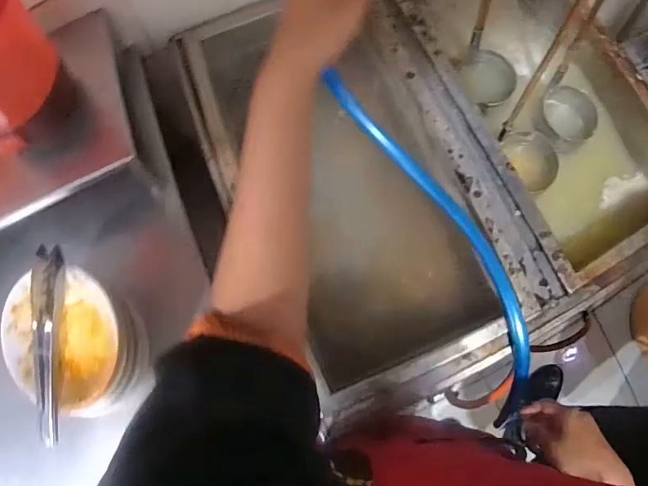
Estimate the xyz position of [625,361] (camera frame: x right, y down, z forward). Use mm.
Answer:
(900, 401, 1319)

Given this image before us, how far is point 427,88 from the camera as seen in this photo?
658mm

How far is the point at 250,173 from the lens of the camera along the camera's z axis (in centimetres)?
36.1

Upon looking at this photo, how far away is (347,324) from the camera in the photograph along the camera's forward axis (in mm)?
746

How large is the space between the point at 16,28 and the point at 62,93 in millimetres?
148

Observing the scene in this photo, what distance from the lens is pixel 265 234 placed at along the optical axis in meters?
0.356

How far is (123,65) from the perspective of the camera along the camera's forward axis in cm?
66.4

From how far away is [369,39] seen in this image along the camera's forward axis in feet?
2.273

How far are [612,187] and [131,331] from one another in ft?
2.306

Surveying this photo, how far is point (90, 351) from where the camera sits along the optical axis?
0.511m

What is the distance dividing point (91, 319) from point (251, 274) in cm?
26.7

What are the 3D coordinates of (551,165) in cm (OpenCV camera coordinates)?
(33.2, -10.7, 68.1)

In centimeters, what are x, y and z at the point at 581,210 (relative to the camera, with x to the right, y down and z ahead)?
(39.1, -3.8, 70.0)

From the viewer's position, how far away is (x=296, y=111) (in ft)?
1.112

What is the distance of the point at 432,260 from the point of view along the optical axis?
668 millimetres
